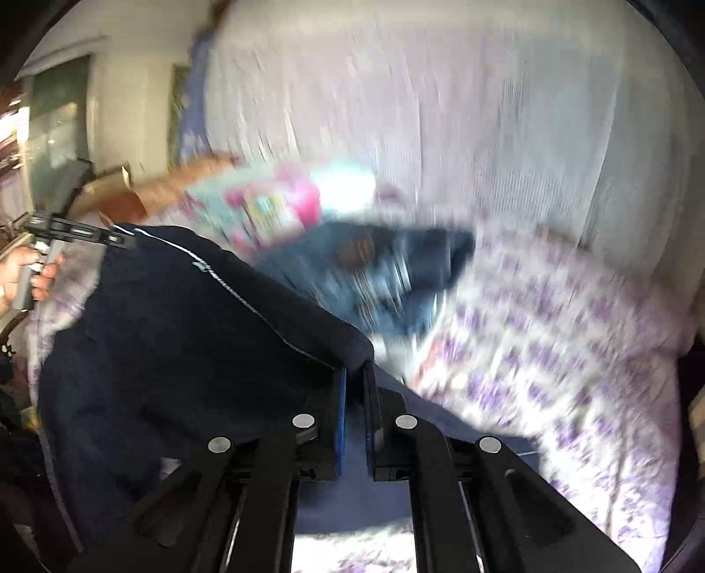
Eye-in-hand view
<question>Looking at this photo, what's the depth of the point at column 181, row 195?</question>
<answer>approximately 72.0 centimetres</answer>
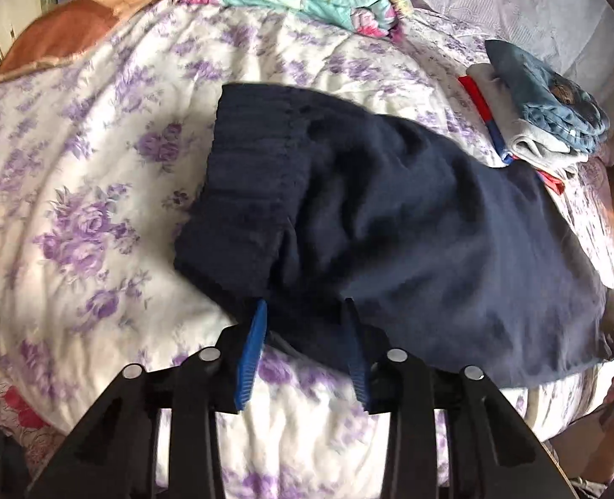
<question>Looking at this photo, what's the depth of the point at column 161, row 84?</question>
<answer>approximately 18.2 centimetres</answer>
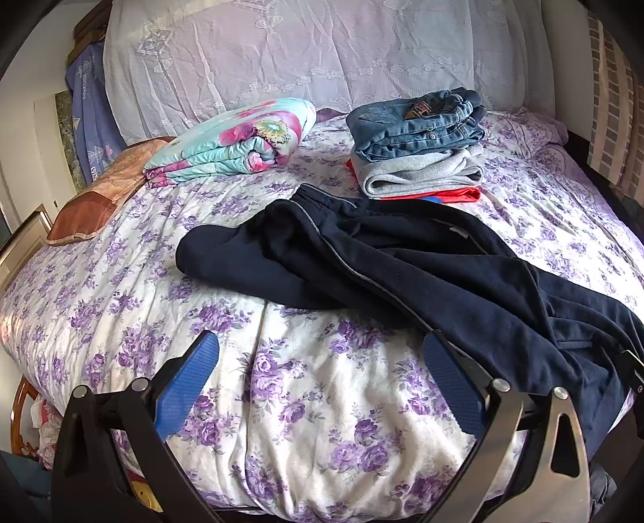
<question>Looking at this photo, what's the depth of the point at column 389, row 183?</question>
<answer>approximately 36.3 centimetres</answer>
